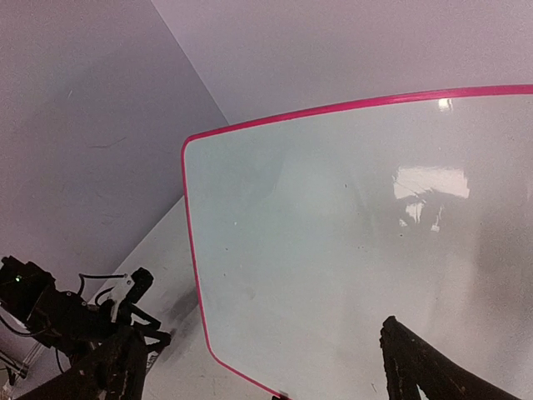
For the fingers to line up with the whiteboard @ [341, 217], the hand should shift 5.9 centimeters right.
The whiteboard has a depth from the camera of 20.8 centimeters.
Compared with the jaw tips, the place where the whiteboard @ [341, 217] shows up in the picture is higher.
